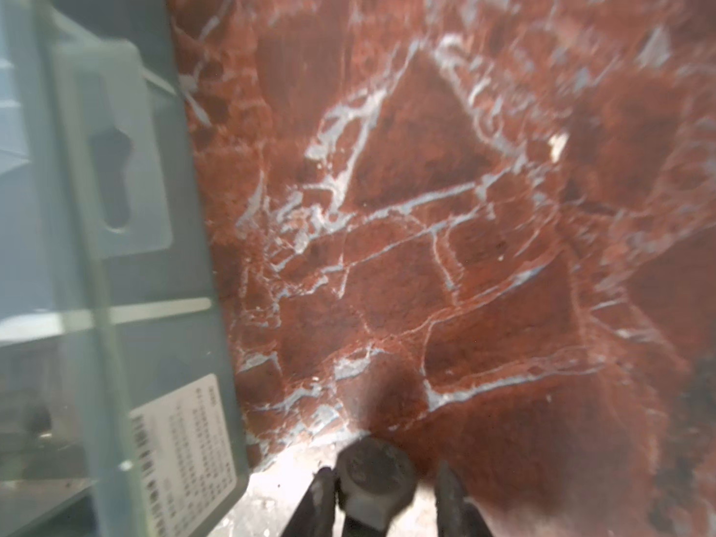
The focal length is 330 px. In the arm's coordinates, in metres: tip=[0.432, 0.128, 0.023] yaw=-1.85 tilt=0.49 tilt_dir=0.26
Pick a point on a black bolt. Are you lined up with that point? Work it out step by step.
Black bolt: at (371, 486)
Going straight down, the gripper lands at: (378, 482)
Offset right in the image ~ -0.001 m
Offset up in the image ~ 0.002 m
Image right, in the arm's axes = (cos(yaw), sin(yaw)) = (cos(-1.85), sin(-1.85)) = (-0.276, -0.961)
Image up, in the arm's axes = (-sin(yaw), cos(yaw)) = (0.961, -0.276)
Move = offset right * image right + offset up * image up = -0.001 * (-0.276, -0.961) + 0.002 * (0.961, -0.276) = (0.002, 0.000) m
New position = tip + move = (0.432, 0.128) + (0.002, 0.000) = (0.434, 0.128) m
Distance to move = sqrt(0.002**2 + 0.000**2) = 0.002 m
Lined up (within 0.02 m)? 0.002 < 0.02, so yes
